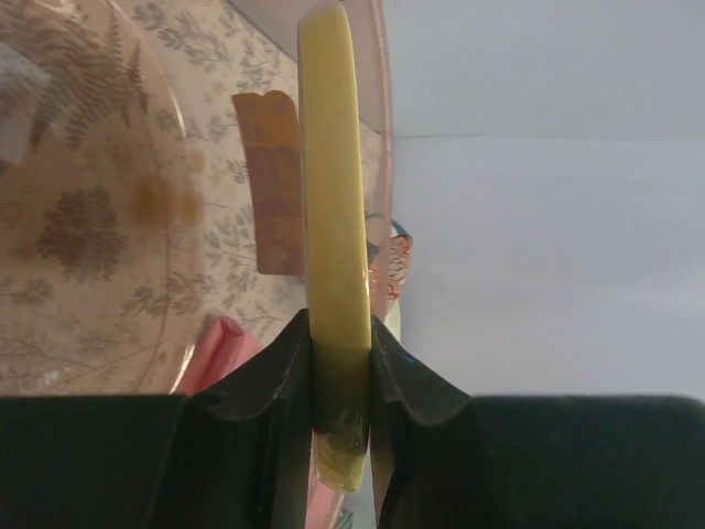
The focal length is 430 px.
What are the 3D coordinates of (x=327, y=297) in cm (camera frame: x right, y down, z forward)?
(-0.4, 0.7, 10.7)

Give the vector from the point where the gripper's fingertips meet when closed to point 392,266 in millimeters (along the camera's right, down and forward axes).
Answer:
(65, -21, 414)

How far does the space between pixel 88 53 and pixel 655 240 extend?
29.92 inches

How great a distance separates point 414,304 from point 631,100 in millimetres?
447

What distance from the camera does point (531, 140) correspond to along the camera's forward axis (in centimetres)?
73.1

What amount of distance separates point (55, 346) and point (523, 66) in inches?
19.76

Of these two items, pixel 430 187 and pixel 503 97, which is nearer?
pixel 503 97

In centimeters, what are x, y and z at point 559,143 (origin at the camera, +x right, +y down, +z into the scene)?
(35.9, -20.8, 71.5)

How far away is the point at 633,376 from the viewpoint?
26.31 inches

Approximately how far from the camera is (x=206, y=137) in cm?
36.3

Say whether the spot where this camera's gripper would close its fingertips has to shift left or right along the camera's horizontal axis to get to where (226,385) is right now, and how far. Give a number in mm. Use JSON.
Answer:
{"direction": "left", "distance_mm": 21}

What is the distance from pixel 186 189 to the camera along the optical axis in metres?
0.348

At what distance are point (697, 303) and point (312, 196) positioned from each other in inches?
29.98

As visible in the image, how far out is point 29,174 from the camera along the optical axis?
235mm

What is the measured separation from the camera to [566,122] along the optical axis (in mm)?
643

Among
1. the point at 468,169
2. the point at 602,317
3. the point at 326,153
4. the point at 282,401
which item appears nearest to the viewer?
the point at 282,401

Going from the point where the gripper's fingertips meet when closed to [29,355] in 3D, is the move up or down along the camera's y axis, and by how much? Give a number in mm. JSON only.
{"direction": "down", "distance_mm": 32}

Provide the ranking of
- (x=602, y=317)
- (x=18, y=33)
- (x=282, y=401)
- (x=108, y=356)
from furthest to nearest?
(x=602, y=317)
(x=108, y=356)
(x=18, y=33)
(x=282, y=401)

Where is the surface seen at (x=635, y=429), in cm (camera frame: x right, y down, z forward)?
(2.2, 1.2, 3.2)

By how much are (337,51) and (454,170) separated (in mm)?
704

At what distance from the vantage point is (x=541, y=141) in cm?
72.5

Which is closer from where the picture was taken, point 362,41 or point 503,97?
point 362,41

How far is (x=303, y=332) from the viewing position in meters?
0.118

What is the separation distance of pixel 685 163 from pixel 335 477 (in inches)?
30.64

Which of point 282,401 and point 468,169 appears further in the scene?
point 468,169

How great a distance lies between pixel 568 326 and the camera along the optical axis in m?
0.705

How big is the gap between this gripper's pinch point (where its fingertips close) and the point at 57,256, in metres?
0.201
